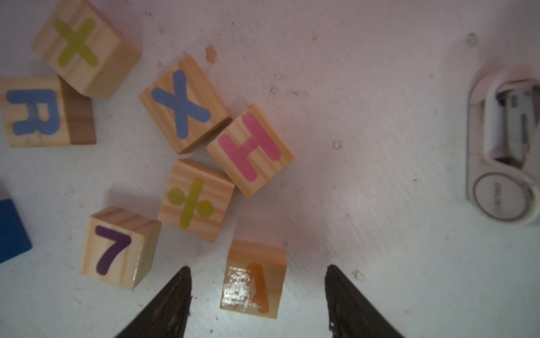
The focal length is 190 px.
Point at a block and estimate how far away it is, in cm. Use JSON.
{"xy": [77, 42], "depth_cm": 8.3}
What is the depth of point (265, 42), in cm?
9.5
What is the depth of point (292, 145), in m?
0.101
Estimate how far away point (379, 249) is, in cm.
10.7
